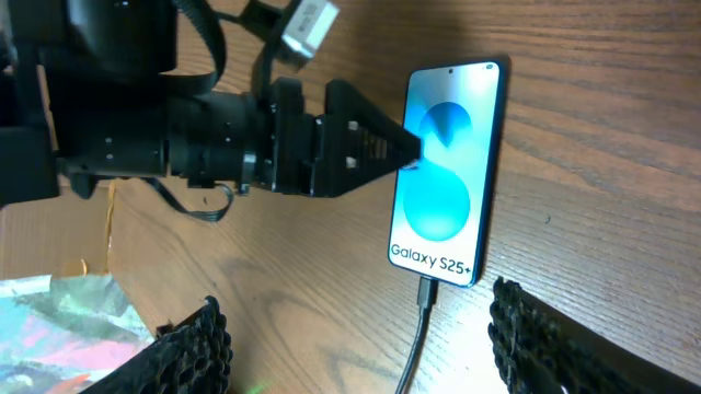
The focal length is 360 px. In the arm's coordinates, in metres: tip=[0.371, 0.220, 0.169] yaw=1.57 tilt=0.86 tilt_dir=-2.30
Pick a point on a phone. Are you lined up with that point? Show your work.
Phone: at (456, 93)
Spot straight below the gripper: (527, 270)
Offset right in the image ~ -0.038 m
Offset up in the image ~ 0.122 m
Image right, in the arm's axes = (cos(yaw), sin(yaw)) = (cos(1.57), sin(1.57)) = (0.001, 1.000)
Image up, in the arm's axes = (-sin(yaw), cos(yaw)) = (-1.000, 0.001)
Move = offset right * image right + offset up * image up = -0.038 * (0.001, 1.000) + 0.122 * (-1.000, 0.001) = (-0.122, -0.038) m
Goal = tip + move = (0.371, 0.220) + (-0.122, -0.038) = (0.249, 0.182) m
Length of the move = sqrt((-0.122)**2 + (-0.038)**2) = 0.128 m
Lined up (within 0.02 m)? 0.128 >= 0.02, so no
